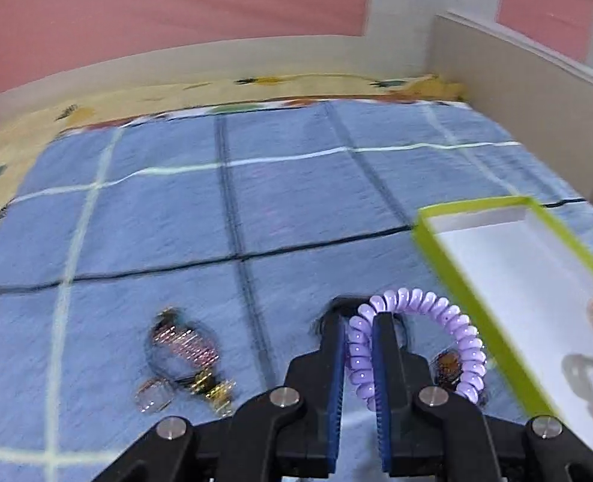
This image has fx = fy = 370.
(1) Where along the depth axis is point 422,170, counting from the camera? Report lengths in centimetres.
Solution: approximately 42.3 cm
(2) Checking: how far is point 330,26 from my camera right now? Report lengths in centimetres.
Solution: approximately 125.2 cm
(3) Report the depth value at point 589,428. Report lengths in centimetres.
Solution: approximately 17.3 cm
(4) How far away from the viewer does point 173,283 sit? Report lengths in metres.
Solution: approximately 0.284 m
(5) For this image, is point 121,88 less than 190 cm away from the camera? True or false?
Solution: true
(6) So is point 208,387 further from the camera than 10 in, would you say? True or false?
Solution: false
